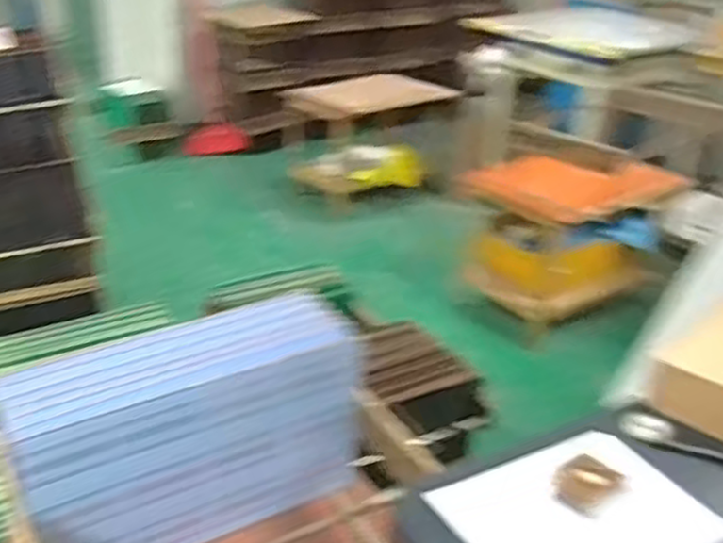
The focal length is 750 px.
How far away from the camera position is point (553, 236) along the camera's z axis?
2796 millimetres

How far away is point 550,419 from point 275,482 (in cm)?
118.4

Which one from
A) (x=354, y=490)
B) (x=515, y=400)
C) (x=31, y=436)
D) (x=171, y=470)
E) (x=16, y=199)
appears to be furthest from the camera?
(x=515, y=400)

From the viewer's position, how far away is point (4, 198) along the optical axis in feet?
6.927

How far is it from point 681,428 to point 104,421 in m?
0.866

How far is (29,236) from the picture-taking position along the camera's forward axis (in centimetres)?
216.9

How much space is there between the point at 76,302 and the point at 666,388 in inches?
73.91

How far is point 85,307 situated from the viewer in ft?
8.072

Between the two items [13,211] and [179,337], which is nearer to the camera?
[179,337]

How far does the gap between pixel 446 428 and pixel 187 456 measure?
102.2cm

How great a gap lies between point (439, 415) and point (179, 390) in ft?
3.396

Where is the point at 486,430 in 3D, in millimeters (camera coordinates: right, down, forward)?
(352, 463, 2214)

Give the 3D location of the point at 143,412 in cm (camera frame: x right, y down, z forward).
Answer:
(-36.3, 23.5, 119.7)

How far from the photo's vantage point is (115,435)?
45.78 inches

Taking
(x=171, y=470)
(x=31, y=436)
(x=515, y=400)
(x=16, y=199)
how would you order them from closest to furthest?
(x=31, y=436), (x=171, y=470), (x=16, y=199), (x=515, y=400)

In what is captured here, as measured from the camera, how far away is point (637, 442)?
1.143m

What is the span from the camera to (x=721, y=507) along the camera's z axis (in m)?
1.089

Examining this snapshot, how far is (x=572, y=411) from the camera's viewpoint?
222.6 cm

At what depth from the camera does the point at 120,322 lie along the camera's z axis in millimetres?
2342

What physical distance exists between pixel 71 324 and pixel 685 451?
1.881 m

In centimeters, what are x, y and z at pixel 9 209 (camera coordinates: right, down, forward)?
(-105.2, -18.9, 213.2)

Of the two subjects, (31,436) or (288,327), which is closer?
(31,436)
